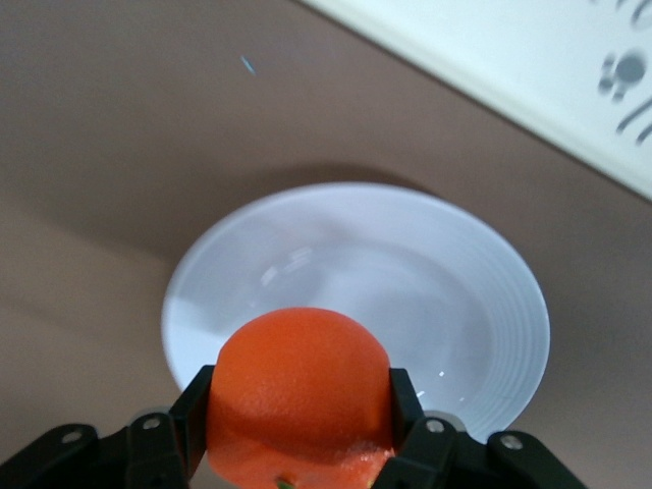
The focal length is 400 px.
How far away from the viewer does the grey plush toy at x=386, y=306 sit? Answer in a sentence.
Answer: I don't see any grey plush toy in this image.
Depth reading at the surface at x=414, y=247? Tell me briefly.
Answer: About 21.2 cm from the camera.
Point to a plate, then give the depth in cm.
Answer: x=509, y=326, 22.6 cm
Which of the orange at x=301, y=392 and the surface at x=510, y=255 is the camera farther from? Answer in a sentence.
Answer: The surface at x=510, y=255 is farther.
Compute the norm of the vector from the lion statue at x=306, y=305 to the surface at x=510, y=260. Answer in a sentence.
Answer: I'd need a view that shows the lion statue, and this one doesn't.
